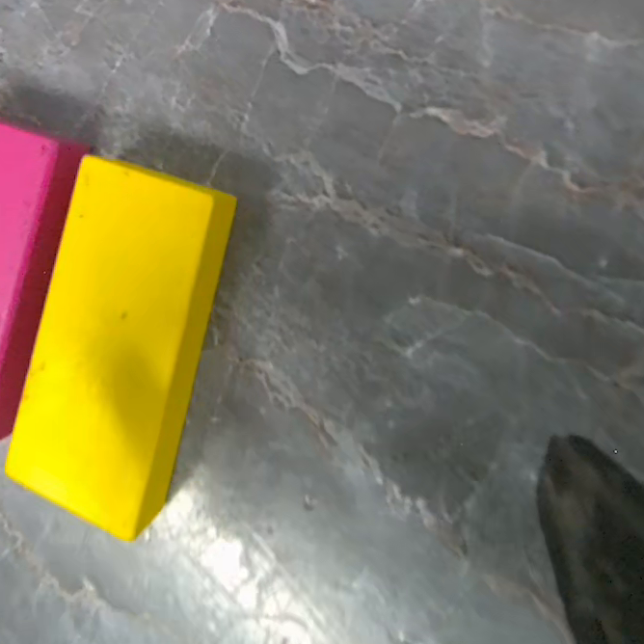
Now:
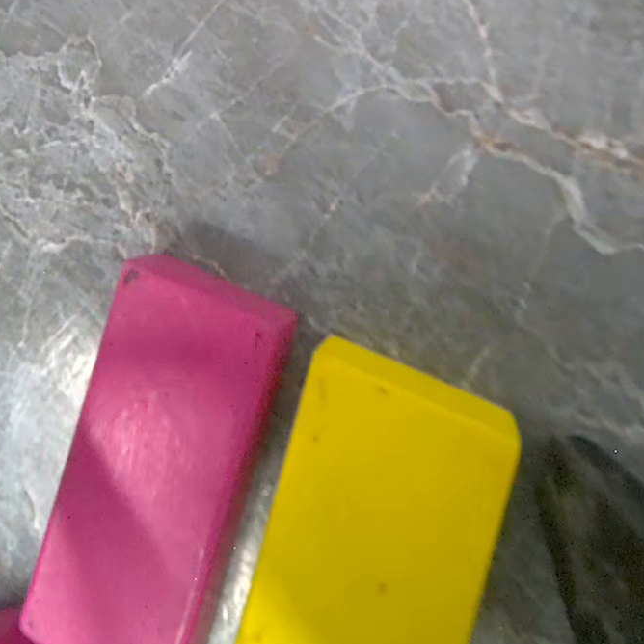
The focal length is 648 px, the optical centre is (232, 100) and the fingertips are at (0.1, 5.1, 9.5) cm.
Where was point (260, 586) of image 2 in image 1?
[45, 332]
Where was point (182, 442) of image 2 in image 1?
out of view
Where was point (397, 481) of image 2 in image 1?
[135, 238]
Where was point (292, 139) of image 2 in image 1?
[90, 15]
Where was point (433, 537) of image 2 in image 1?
[158, 273]
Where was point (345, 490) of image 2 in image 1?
[101, 250]
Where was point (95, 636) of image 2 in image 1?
out of view
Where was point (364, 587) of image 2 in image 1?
[112, 317]
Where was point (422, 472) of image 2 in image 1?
[152, 230]
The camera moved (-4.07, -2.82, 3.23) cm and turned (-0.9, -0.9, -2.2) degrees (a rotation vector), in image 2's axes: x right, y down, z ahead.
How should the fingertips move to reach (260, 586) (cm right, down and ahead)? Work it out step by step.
In image 1: (45, 332)
Lens distortion: small
With the camera's turn undone = (45, 332) rotated by (0.9, 0.9, 2.2) degrees = (48, 313)
Parallax in y = 313 - 586 = -273 px
Pixels from centre = 313 - 100 = 213 px
Depth = (focal length * move down - pixels from centre * move ahead) / parallax = (648 * (-2.82) - 213 * 3.23) / (-273) = (-1827.36 - 687.99) / (-273) = -2515.35 / (-273) = 9.2 cm
Right of the camera ≈ 0.4 cm
Down from the camera ≈ 6.5 cm
From the fingertips = (right, down, depth) - fingertips = (0.4, 6.5, 9.2) - (0.1, 5.1, 9.5) = (0.3, 1.4, -0.3) cm
Between the fingers? maybe
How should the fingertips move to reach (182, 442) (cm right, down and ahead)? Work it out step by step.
In image 1: out of view, so can't triangulate
Depth by eye ≈ 10.5 cm
Right of the camera ≈ -0.8 cm
Down from the camera ≈ 5.2 cm
From the fingertips = (right, down, depth) - fingertips = (-0.8, 5.2, 10.5) - (0.1, 5.1, 9.5) = (-0.9, 0.1, 1.0) cm
Between the fingers? maybe
